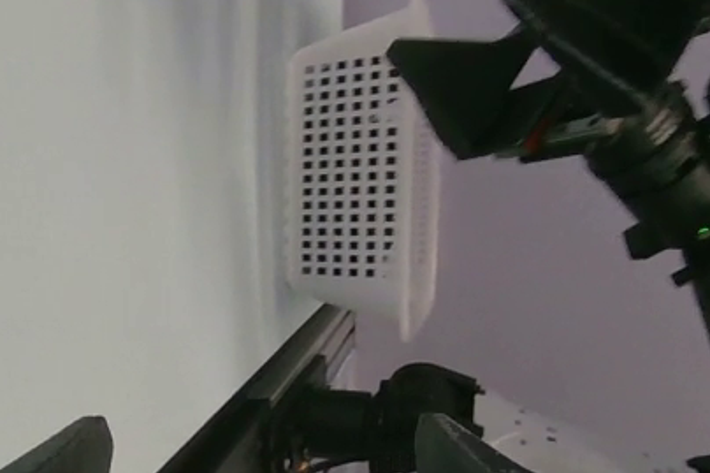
the white lattice basket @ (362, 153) distance along gripper axis (meters)	0.36
lateral move to align with the white lattice basket (meters)	right by 0.08
